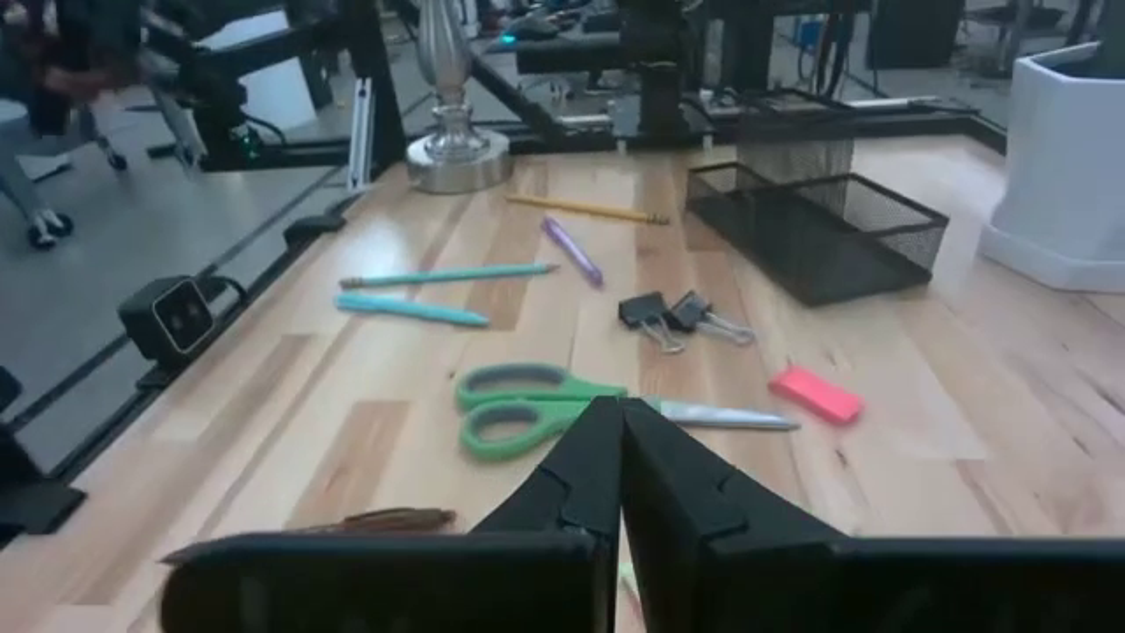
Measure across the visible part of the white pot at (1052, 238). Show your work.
Real span: about 16.8 cm
Edges: (1052, 51), (1052, 285)
Apparent span = 285 - 51 = 234 px
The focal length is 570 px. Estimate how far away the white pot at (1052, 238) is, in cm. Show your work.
Depth = focal length * real span / apparent span = 570 * 16.8 / 234 = 40.9 cm
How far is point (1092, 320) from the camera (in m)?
0.367
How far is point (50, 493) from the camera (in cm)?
30.4
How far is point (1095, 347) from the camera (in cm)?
34.6
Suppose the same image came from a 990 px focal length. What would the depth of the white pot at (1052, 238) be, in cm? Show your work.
Depth = focal length * real span / apparent span = 990 * 16.8 / 234 = 71.1 cm
